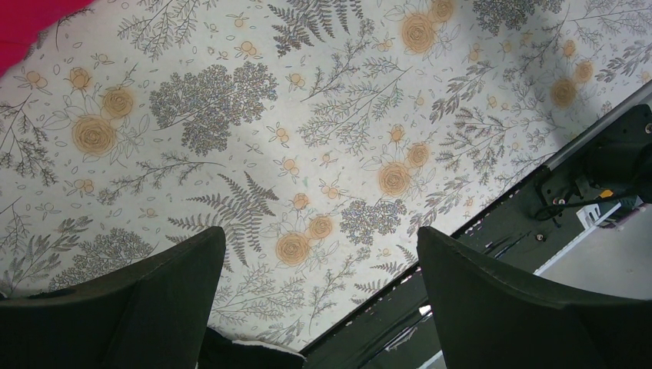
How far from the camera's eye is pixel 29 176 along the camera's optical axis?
0.32 meters

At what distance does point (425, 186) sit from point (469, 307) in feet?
1.08

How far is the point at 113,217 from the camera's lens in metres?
0.34

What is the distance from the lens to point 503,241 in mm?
448

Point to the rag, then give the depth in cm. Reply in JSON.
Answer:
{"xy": [31, 24], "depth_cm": 28.5}

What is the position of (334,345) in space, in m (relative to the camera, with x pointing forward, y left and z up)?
(0.418, -0.008, -0.200)

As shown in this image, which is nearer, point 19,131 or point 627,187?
point 19,131

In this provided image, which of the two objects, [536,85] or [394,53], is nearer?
[394,53]

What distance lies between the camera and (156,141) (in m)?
0.34

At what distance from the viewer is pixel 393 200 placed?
0.41 metres

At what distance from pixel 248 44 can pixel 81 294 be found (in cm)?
32.8

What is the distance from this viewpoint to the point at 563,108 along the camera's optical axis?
0.44 metres

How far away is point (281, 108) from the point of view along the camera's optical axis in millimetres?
364

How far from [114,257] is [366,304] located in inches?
11.74

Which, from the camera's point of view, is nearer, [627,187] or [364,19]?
[364,19]

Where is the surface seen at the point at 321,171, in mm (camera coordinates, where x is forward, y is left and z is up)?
(383, 7, 20)

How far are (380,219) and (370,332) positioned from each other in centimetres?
15.0

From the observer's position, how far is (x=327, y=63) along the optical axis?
1.204ft
